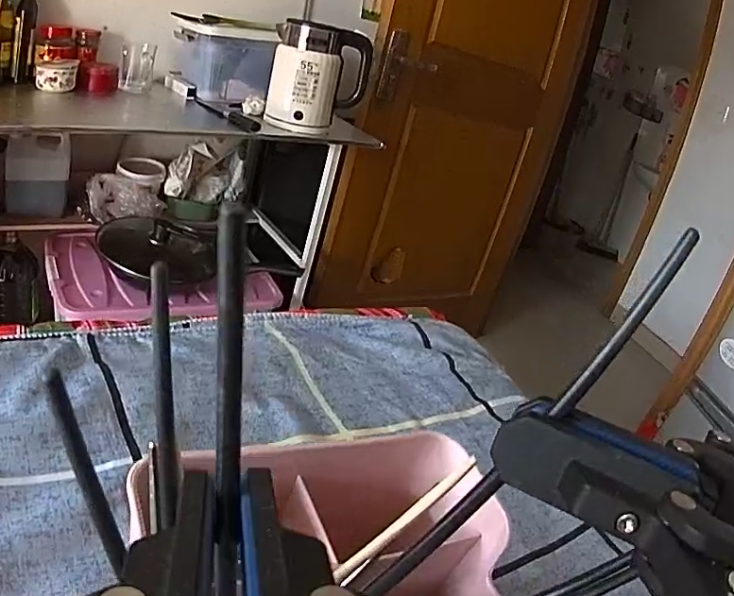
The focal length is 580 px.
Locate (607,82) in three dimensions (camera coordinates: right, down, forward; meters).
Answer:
(1.583, -1.335, 3.282)

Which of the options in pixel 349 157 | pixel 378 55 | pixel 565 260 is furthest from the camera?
pixel 565 260

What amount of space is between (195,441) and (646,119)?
408.6 centimetres

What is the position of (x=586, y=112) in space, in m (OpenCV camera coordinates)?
(1.389, -1.115, 3.271)

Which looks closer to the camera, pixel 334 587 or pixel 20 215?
pixel 334 587

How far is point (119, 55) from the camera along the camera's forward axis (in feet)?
4.163

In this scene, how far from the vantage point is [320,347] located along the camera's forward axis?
0.532m

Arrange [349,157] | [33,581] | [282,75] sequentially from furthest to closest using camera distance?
[349,157]
[282,75]
[33,581]

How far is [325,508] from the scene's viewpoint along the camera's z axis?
0.245 metres

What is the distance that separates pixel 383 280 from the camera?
1.719 m

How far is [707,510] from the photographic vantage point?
11.6 cm

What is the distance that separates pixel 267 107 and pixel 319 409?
892 mm

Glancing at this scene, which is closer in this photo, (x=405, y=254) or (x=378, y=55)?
(x=378, y=55)

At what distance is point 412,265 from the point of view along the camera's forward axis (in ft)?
5.771

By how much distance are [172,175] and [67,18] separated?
1.609 feet

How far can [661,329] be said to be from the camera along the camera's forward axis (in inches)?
106.06

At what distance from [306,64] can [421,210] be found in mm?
636

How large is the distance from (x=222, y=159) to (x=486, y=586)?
140.3cm

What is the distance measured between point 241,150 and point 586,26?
1.186m

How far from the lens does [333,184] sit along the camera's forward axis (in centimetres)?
132.2

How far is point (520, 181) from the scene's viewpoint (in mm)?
1839

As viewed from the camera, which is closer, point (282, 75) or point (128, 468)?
point (128, 468)

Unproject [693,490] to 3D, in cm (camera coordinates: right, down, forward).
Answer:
(8.0, 4.2, 11.7)
